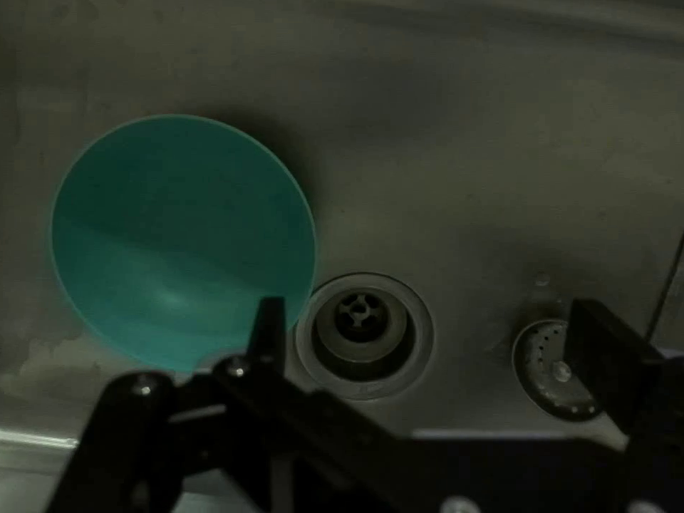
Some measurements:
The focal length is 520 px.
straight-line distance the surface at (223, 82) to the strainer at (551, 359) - 32.7 centimeters
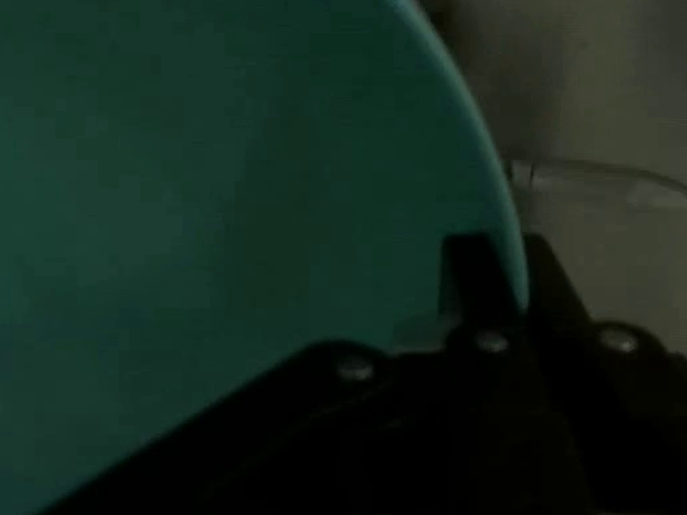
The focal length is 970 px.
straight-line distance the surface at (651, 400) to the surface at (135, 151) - 13.1 centimeters
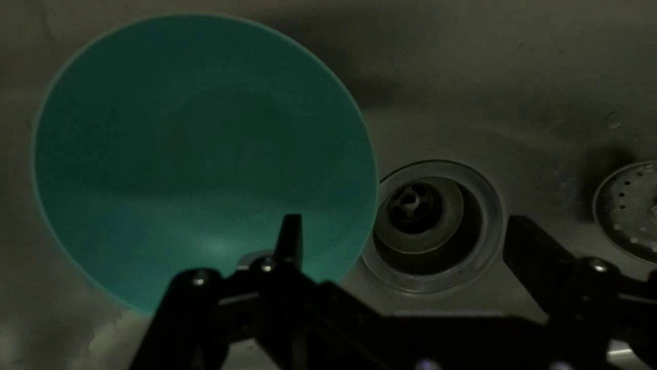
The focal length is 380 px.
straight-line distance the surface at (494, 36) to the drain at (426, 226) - 15.2 centimeters
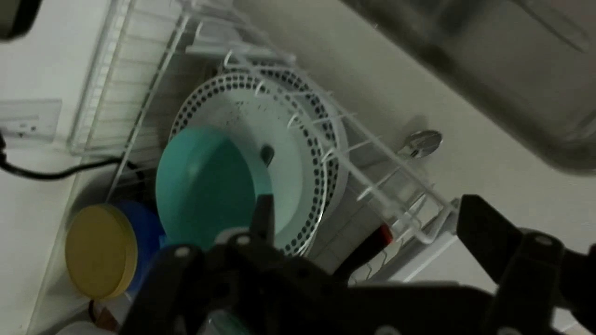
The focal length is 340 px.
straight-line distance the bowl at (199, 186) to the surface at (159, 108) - 18.8 centimeters
